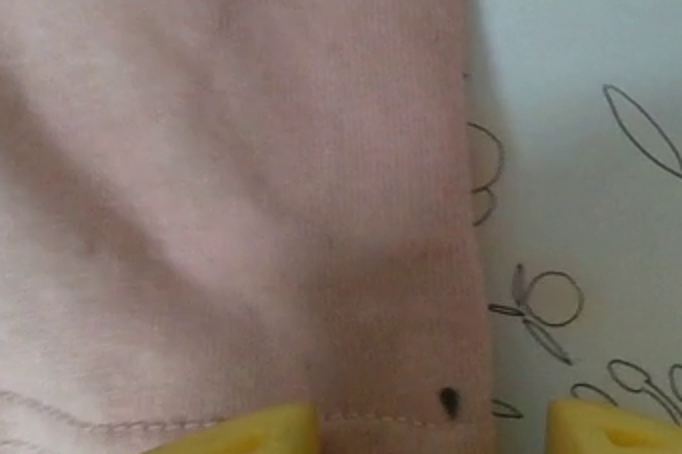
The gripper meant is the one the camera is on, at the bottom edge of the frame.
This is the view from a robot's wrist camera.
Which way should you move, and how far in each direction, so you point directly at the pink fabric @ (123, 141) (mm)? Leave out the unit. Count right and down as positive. [-41, -28]
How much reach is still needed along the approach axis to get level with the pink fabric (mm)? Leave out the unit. 24
